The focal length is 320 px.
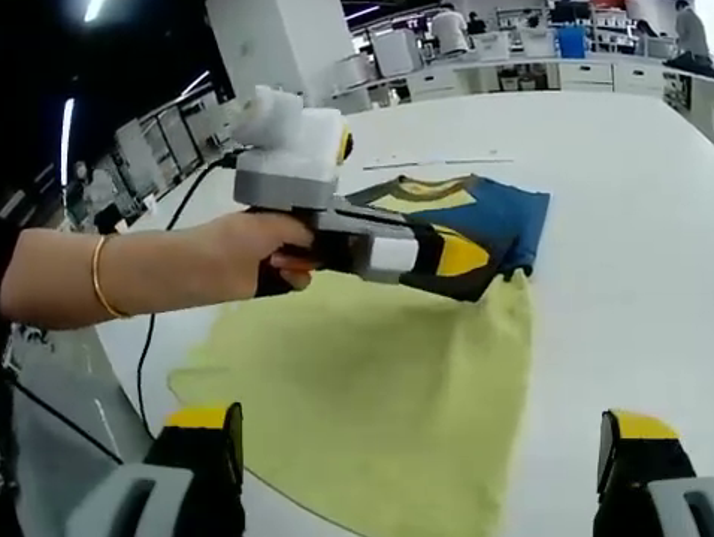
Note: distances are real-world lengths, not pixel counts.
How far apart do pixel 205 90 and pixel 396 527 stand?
6.14 metres

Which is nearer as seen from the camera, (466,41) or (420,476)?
(420,476)

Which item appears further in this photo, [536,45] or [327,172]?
[536,45]

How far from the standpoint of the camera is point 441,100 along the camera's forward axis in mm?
944

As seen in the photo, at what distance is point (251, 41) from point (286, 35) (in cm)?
41.4

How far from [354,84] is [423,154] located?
2.26 meters

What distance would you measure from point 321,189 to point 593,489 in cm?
24.1

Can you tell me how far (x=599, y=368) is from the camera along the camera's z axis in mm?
164

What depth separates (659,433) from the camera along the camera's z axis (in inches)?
2.05

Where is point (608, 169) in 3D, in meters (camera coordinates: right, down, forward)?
(0.361, -0.148, 0.336)

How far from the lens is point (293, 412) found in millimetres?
239

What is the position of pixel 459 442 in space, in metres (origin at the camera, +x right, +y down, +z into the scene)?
(0.061, 0.113, 0.173)

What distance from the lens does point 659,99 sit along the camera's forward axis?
511 mm

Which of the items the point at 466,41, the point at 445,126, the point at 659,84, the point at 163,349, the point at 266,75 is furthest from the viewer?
the point at 466,41

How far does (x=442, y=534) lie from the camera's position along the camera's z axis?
5.13 inches

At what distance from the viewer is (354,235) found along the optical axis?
0.19 m

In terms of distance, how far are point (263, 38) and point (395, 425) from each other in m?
3.11

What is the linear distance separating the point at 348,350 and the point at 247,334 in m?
0.14

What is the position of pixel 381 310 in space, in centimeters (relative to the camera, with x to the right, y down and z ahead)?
(2.3, 3.9, 29.2)

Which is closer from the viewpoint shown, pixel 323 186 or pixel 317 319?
pixel 323 186

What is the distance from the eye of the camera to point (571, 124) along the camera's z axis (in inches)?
19.70

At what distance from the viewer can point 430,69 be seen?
198.1 centimetres

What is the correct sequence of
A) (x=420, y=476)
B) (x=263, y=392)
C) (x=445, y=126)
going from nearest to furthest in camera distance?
1. (x=420, y=476)
2. (x=263, y=392)
3. (x=445, y=126)
